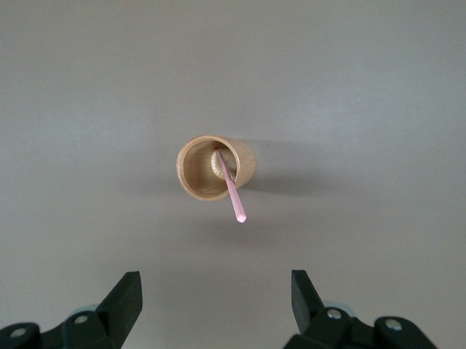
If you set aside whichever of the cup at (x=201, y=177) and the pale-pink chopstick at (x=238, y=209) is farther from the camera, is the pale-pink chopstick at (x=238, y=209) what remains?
Yes.

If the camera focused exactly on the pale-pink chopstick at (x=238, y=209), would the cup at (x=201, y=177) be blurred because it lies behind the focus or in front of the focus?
Behind the focus.

